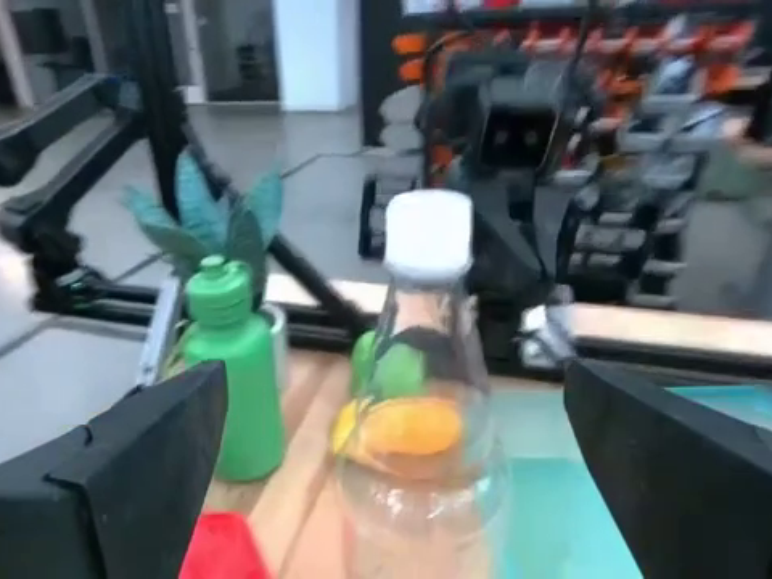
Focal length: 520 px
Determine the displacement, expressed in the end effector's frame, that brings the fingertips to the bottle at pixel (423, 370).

1.9 cm to the right; 4.2 cm down; 8.1 cm forward

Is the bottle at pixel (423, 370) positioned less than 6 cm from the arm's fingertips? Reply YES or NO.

NO

